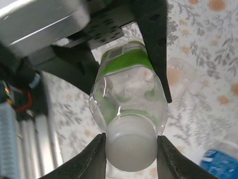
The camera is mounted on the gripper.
Would you mind estimating how wide the green bottle seen at x=127, y=89 is? Answer in mm. Reply in plain English.
The green bottle seen at x=127, y=89: about 57 mm.
Need to know the nearer one: the green bottle seen at x=127, y=89 or the white cap seen at x=131, y=151. Reply in plain English.
The white cap is nearer.
